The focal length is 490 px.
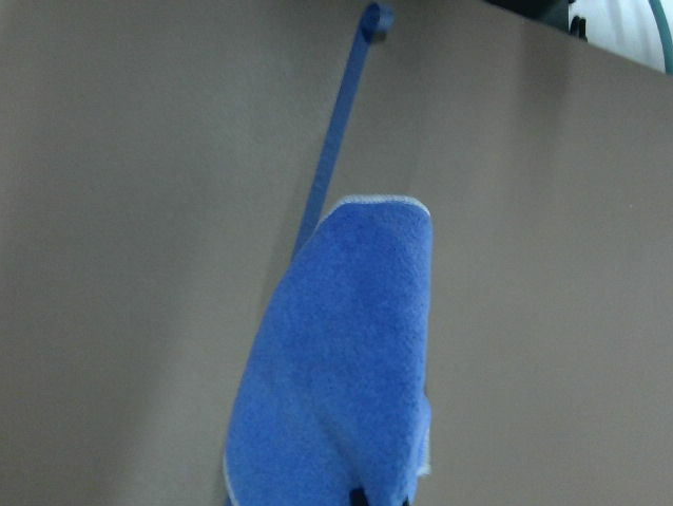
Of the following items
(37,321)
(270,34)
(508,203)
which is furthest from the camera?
(508,203)

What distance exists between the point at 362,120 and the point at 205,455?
21.9 centimetres

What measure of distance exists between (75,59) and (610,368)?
381 millimetres

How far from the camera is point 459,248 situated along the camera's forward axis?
309 mm

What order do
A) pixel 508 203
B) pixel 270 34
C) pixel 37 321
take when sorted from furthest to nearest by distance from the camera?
1. pixel 508 203
2. pixel 270 34
3. pixel 37 321

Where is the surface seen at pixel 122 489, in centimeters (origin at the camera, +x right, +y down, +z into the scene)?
(-11.9, 13.2, 27.2)

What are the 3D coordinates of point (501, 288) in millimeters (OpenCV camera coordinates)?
(106, 23, 312)

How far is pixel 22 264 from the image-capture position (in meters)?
0.267

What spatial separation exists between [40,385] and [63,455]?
0.041m

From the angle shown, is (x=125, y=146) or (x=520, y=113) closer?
(x=125, y=146)

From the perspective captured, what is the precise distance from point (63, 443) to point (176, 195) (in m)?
0.150

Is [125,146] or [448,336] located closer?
[125,146]

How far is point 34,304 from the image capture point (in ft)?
0.878

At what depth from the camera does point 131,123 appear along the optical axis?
0.915 ft

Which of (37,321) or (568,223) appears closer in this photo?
(37,321)

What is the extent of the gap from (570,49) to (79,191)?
322mm

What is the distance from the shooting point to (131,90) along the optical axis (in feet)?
0.916

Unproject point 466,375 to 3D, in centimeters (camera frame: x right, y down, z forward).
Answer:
(8.2, 7.7, 30.7)

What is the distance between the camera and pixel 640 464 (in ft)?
1.067

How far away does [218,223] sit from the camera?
0.936 feet

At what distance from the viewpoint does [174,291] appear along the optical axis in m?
0.280

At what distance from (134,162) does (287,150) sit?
8.8 centimetres

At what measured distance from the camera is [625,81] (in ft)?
1.090
